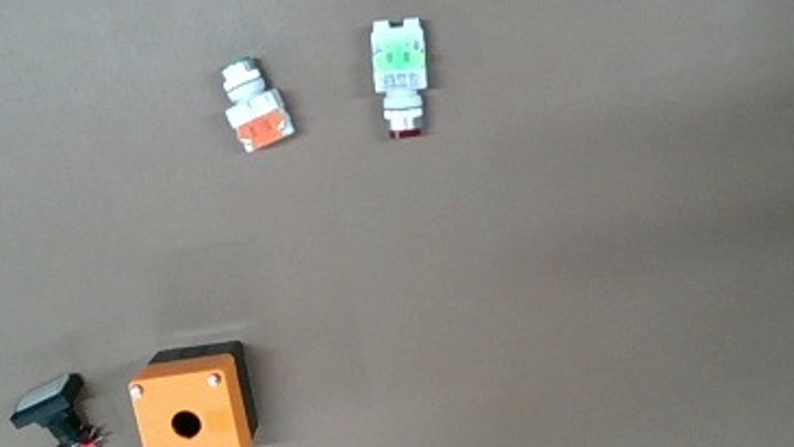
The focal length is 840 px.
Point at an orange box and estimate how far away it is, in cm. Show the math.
Position in the image: (196, 406)
Edges: (138, 421), (253, 398)
Apparent size = √((253 − 138)² + (421 − 398)²) = 117 px
Real size ≈ 8.5 cm
Distance = focal length × real size ÷ apparent size = 840 × 8.5 ÷ 117 = 61.0 cm
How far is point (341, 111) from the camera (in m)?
0.625
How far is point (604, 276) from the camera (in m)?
0.650
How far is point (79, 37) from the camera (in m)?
0.615
